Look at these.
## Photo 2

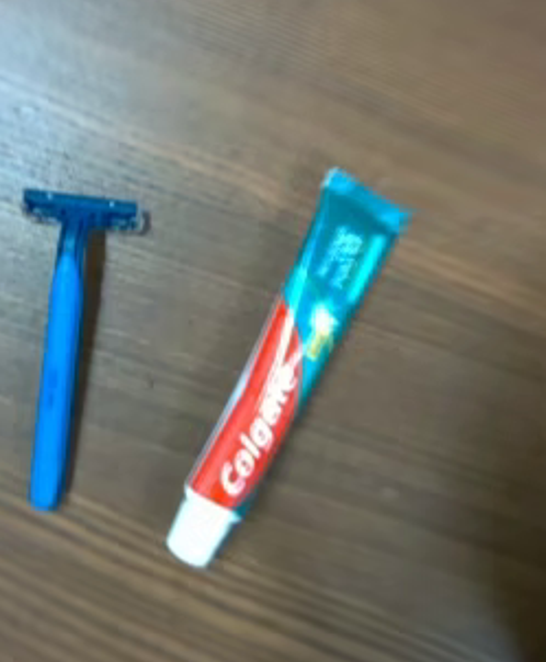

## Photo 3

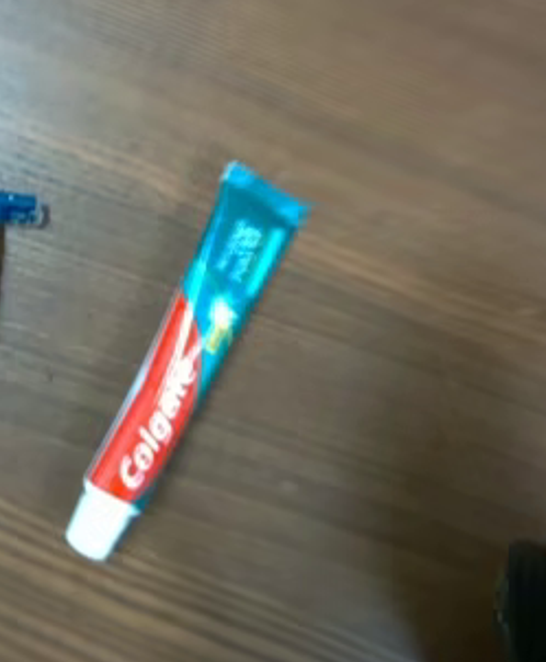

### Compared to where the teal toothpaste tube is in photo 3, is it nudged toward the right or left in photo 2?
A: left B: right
B

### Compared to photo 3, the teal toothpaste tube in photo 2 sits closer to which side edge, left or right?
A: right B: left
A

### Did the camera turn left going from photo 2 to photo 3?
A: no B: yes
A

